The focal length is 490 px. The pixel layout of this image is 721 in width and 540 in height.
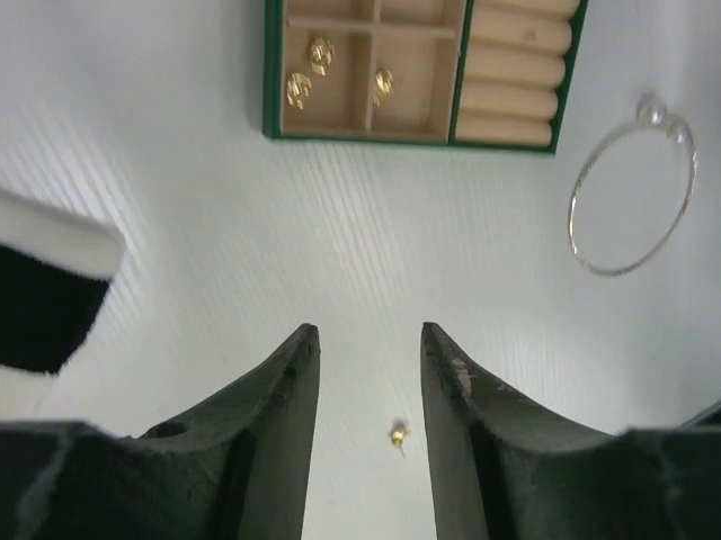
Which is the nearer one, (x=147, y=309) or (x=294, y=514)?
(x=294, y=514)

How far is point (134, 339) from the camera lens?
0.24m

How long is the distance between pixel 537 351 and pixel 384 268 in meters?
0.15

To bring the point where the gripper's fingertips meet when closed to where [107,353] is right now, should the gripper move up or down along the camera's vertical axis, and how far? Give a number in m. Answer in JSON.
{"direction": "down", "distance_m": 0.022}

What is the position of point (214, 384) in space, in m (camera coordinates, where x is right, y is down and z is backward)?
(-0.079, 0.062, -0.265)

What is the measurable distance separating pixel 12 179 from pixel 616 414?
1.486 feet

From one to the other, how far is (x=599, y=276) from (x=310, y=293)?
0.702 ft

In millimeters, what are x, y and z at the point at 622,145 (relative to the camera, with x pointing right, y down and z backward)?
(169, -80, -307)

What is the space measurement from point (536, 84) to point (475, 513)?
23.8 cm

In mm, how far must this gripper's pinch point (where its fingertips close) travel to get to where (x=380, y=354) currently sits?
153

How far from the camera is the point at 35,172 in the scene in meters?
0.20

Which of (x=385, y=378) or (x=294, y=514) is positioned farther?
(x=385, y=378)

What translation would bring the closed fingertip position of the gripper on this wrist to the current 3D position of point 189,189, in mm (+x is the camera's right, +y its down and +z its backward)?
(-81, -56, -76)

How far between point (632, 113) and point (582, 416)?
242mm

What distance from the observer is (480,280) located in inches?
12.04

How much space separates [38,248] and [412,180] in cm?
17.5

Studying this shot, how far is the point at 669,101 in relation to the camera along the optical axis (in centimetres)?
30.8

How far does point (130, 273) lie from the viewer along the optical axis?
229 millimetres

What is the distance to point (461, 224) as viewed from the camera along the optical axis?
0.28 metres

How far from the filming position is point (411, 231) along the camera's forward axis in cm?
27.4

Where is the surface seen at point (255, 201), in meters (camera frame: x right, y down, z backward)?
(-0.051, -0.033, -0.238)

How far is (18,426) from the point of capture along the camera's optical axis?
35mm

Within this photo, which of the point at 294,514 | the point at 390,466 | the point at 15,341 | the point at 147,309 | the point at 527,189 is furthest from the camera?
the point at 390,466

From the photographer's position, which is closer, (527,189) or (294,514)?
(294,514)

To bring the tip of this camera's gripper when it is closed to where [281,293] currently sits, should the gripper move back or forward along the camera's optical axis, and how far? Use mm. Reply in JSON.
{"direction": "forward", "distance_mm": 111}

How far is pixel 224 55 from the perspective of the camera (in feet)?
0.69

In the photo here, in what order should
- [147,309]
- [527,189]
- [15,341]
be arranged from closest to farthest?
[15,341]
[147,309]
[527,189]
